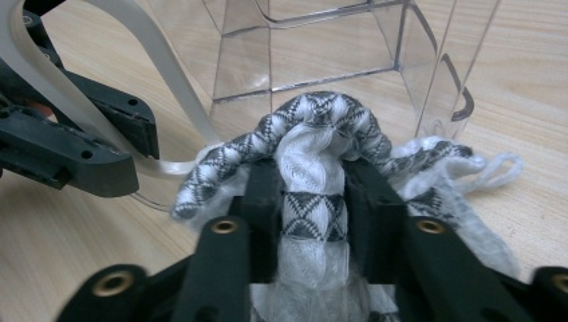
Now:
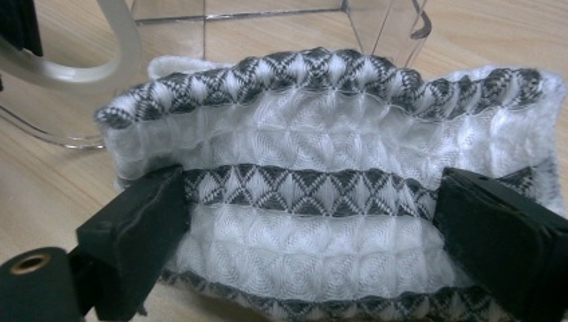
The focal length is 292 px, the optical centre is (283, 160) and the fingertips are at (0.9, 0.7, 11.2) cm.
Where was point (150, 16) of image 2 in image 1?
[227, 94]
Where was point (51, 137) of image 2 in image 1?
[163, 207]
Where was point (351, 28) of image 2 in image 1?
[404, 88]
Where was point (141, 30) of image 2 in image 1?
[220, 107]
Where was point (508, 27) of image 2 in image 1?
out of view
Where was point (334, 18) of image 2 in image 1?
[386, 78]
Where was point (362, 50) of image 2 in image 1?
[414, 109]
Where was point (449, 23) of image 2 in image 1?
[511, 72]
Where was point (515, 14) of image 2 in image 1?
out of view
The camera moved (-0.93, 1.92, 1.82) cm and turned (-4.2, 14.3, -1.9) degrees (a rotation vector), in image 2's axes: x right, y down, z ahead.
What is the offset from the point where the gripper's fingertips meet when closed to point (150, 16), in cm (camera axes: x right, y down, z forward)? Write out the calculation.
Match in image 1: (227, 94)
Lens distortion: small
Corrected for the turn = (227, 94) rotated by (4.2, -14.3, 1.9) degrees = (147, 61)
Parallax in y = 61 - 16 = 45 px
Pixels from centre = 61 - 160 = -99 px
Depth = (focal length * move down - pixels from centre * move ahead) / parallax = (292 * 1.92 - (-99) * 1.82) / 45 = (560.64 - (-180.18)) / 45 = 740.82 / 45 = 16.5 cm
Right of the camera = (x - centre x) * depth / focal length = (150 - 283) * 16.5 / 292 = -7.5 cm
Down from the camera = (y - centre y) * depth / focal length = (16 - 160) * 16.5 / 292 = -8.1 cm
Offset = (right, down, depth) - fingertips = (-7.5, -8.1, 16.5) - (0.9, 0.7, 11.2) = (-8.4, -8.8, 5.3) cm
Would the fingertips close on that exact spot? no
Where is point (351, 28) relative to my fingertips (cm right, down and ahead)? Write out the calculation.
Match in image 1: (404, 88)
Lens distortion: small
Corrected for the turn = (404, 88) rotated by (4.2, -14.3, 1.9) degrees = (329, 73)
Parallax in y = 73 - 28 = 45 px
Pixels from centre = 73 - 160 = -87 px
Depth = (focal length * move down - pixels from centre * move ahead) / parallax = (292 * 1.92 - (-87) * 1.82) / 45 = (560.64 - (-158.34)) / 45 = 718.98 / 45 = 16.0 cm
Right of the camera = (x - centre x) * depth / focal length = (351 - 283) * 16.0 / 292 = 3.7 cm
Down from the camera = (y - centre y) * depth / focal length = (28 - 160) * 16.0 / 292 = -7.2 cm
Offset = (right, down, depth) - fingertips = (3.7, -7.2, 16.0) - (0.9, 0.7, 11.2) = (2.8, -7.9, 4.8) cm
Would the fingertips close on that exact spot? no
